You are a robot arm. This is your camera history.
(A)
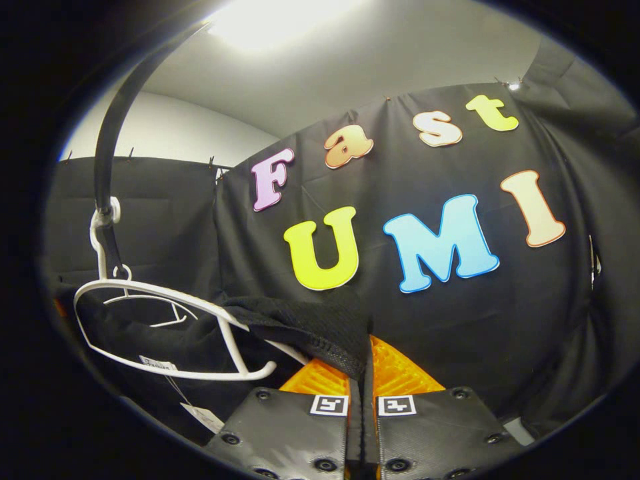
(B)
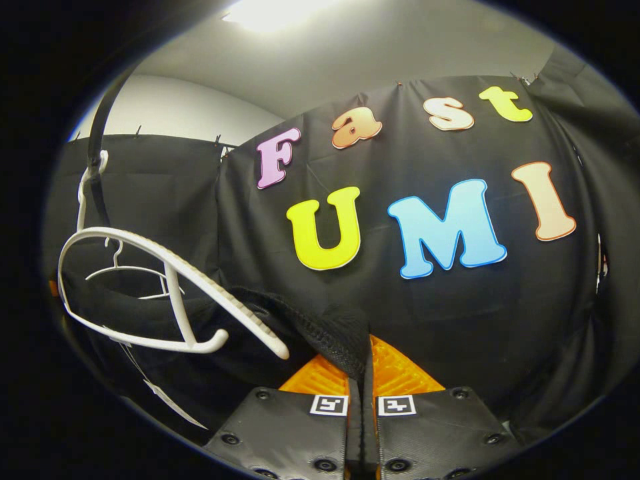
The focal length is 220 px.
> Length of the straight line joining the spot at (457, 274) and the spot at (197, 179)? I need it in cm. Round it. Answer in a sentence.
Measured point to point, the spot at (457, 274) and the spot at (197, 179) are 149 cm apart.
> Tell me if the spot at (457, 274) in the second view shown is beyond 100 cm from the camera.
No.
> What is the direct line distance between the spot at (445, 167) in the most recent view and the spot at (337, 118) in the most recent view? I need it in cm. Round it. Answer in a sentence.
From the spot at (445, 167) in the most recent view to the spot at (337, 118) in the most recent view it is 60 cm.
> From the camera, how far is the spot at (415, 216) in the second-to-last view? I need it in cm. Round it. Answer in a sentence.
From where the picture was taken, the spot at (415, 216) in the second-to-last view is about 67 cm away.
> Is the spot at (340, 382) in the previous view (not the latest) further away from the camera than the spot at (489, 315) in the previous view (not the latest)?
No.
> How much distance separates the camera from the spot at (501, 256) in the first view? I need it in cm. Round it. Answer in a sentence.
Along the camera's viewing axis, the spot at (501, 256) in the first view is 49 cm out.
